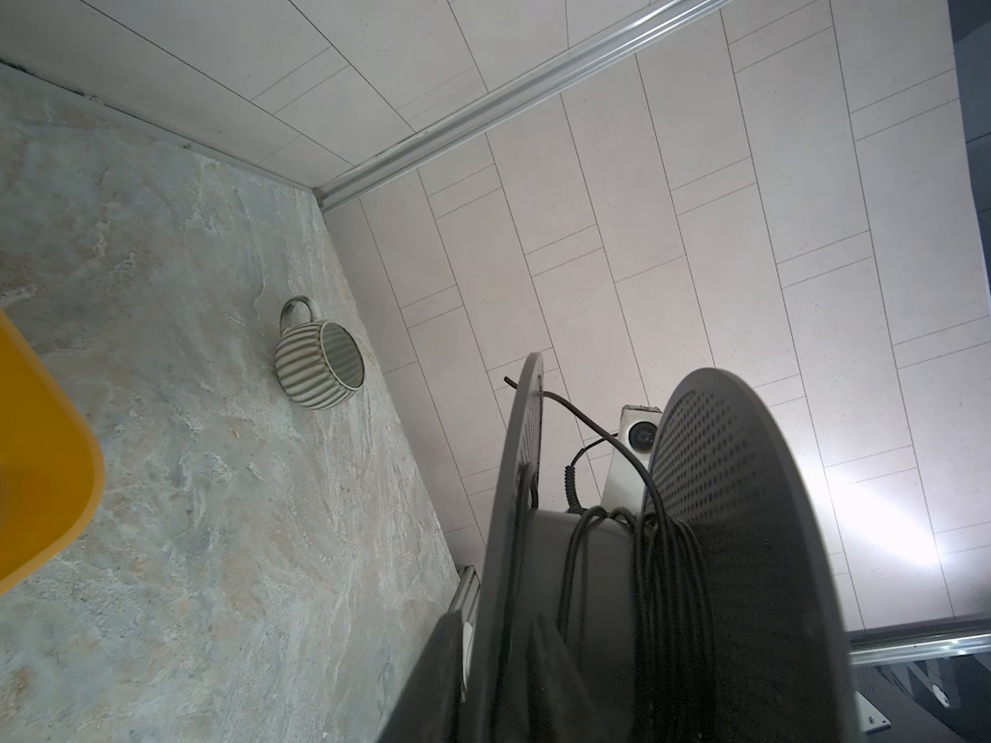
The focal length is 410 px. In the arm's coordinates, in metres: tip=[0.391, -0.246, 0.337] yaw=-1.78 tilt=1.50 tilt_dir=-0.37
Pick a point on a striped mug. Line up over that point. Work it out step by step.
Striped mug: at (318, 360)
Spot straight below the gripper: (490, 635)
Error right in the picture ≈ 0.059 m, ignoring height (the point only appears left of the landing spot because of the viewpoint)
Error up in the picture ≈ 0.361 m
Picture right, in the arm's axes = (cos(yaw), sin(yaw)) = (cos(-1.78), sin(-1.78)) = (-0.208, -0.978)
Picture up, in the arm's axes = (-sin(yaw), cos(yaw)) = (0.978, -0.208)
Move = error right × picture right + error up × picture up = 0.059 × (-0.208, -0.978) + 0.361 × (0.978, -0.208) = (0.341, -0.133) m
Target = tip + move = (0.391, -0.246) + (0.341, -0.133) = (0.732, -0.379) m
Distance to move = √(0.341² + (-0.133)²) = 0.366 m
Already lined up (within 0.02 m)? 0.366 ≥ 0.02, so no
